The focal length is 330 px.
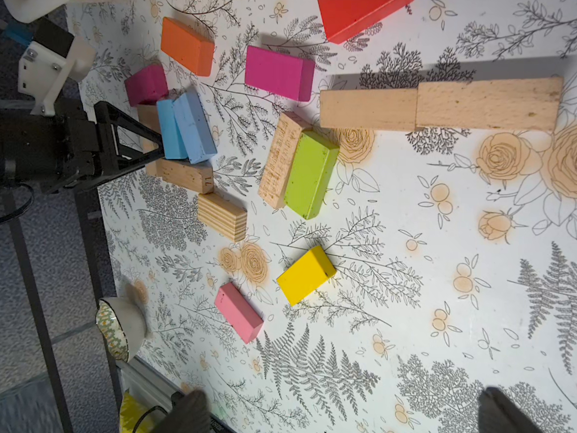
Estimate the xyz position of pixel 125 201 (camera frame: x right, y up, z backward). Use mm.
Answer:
(-228, 19, -520)

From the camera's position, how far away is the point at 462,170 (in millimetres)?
197

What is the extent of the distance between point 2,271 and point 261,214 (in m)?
0.460

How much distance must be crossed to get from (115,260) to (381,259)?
49.3 cm

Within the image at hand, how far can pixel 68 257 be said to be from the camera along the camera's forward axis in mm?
622

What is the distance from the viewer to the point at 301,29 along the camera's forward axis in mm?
258

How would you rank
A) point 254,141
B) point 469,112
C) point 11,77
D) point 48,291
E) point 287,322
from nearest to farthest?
point 469,112 → point 254,141 → point 287,322 → point 11,77 → point 48,291

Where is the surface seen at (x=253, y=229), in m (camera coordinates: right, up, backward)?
(-0.033, -0.013, -0.347)

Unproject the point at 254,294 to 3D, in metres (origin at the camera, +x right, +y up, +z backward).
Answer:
(-0.033, -0.079, -0.369)

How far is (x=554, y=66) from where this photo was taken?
15.6 cm

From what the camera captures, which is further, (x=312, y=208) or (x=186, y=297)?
(x=186, y=297)

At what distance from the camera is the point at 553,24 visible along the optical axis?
6.01 inches

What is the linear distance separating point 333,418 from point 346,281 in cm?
14.6

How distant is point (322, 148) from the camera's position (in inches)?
9.86

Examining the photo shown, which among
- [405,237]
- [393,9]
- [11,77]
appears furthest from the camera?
[11,77]

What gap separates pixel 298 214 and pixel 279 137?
61 millimetres

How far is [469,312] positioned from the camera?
212 mm

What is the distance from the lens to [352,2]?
21.0 cm

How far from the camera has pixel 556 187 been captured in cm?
16.5

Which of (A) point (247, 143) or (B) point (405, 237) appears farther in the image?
(A) point (247, 143)

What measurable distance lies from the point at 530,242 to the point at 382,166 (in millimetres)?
107

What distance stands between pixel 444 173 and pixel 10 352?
0.689m

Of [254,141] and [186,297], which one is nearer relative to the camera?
[254,141]
